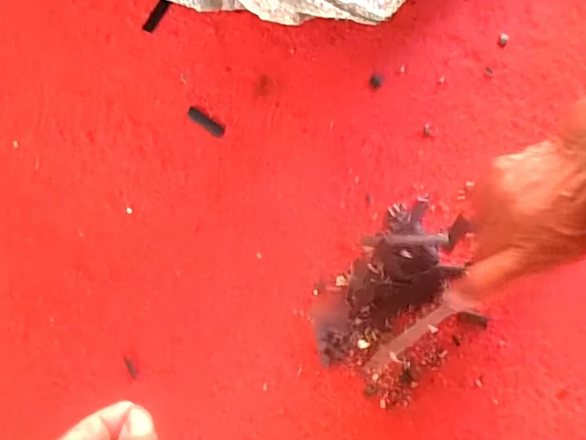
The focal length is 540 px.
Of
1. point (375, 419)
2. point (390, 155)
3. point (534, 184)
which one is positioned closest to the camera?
point (534, 184)

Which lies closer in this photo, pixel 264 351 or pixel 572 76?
pixel 264 351

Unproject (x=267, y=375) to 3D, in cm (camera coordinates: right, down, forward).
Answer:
(-1.7, 10.5, 36.6)

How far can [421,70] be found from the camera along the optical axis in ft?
1.363

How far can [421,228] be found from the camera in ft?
1.272

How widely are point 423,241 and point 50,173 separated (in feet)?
0.889

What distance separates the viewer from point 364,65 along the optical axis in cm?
41.2

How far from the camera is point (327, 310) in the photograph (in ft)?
1.222

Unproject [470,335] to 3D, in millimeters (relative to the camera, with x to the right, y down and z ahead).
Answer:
(122, 79, 372)

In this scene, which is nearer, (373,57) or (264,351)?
(264,351)

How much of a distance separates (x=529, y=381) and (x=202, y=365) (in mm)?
223

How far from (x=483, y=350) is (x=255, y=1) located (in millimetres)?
271

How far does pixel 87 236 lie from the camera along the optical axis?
15.01 inches

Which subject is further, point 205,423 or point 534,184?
point 205,423

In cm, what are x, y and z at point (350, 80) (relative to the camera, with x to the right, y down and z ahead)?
(4.4, -10.6, 41.1)

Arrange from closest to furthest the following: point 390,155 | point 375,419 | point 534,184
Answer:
point 534,184, point 375,419, point 390,155

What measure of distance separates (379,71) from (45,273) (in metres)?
0.285

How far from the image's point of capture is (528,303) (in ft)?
1.227

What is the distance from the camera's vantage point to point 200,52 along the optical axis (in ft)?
1.349

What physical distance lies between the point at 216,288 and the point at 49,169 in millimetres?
150

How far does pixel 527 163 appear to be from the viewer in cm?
32.0

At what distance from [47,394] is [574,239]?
34.2cm

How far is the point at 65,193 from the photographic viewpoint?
38.7 centimetres
